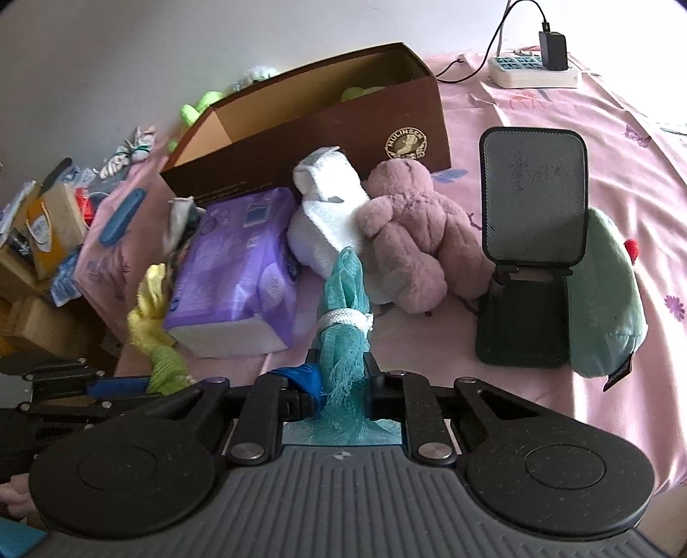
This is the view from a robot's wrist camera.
the surface at [398, 153] camera range = 31.2 cm
3D dist the surface at [398, 153] to the surface at [195, 237] = 22.5 cm
the surface at [372, 295] distance from the surface at [329, 116] = 16.8 cm
further back: the surface at [195, 237] or the surface at [353, 265] = The surface at [195, 237]
depth of the surface at [329, 116] = 26.9 cm
the surface at [198, 299] depth (from camera) = 24.5 cm
est. distance the surface at [180, 273] to the surface at [353, 265] = 18.9 cm
the surface at [180, 273] z-depth = 27.6 cm
